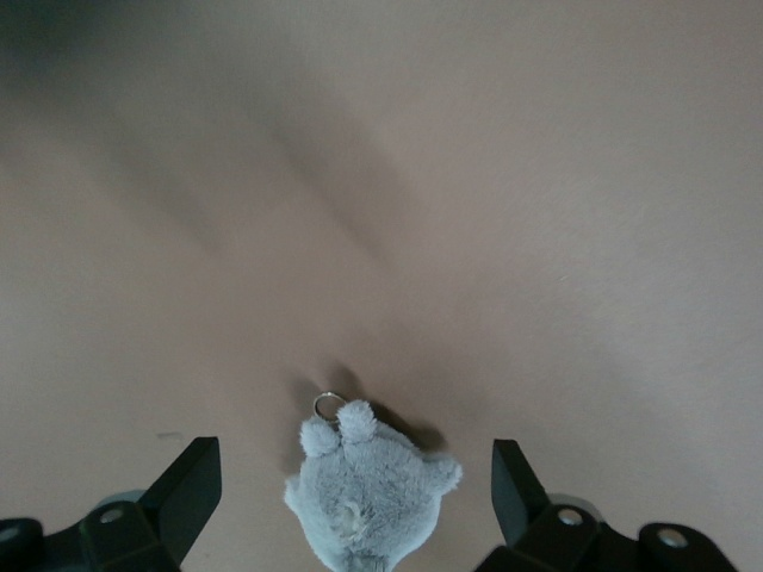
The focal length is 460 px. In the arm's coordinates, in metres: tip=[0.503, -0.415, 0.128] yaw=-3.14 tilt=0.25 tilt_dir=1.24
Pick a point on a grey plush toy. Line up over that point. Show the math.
Grey plush toy: pixel (366, 491)
Spot straight below the gripper: (386, 322)
Offset right in the picture ≈ -0.009 m
Offset up in the picture ≈ -0.087 m
Picture right, in the arm's axes = (cos(yaw), sin(yaw)) = (cos(-3.14), sin(-3.14)) = (-1.000, -0.002)
Picture up, in the arm's axes = (-sin(yaw), cos(yaw)) = (0.002, -1.000)
Move = offset right × picture right + offset up × picture up = -0.009 × (-1.000, -0.002) + (-0.087) × (0.002, -1.000) = (0.009, 0.087) m
Target = tip + move = (0.503, -0.415) + (0.009, 0.087) = (0.512, -0.328) m
Length of the move = √(0.009² + 0.087²) = 0.087 m
Lined up before the move (within 0.02 m)? 0.087 ≥ 0.02, so no
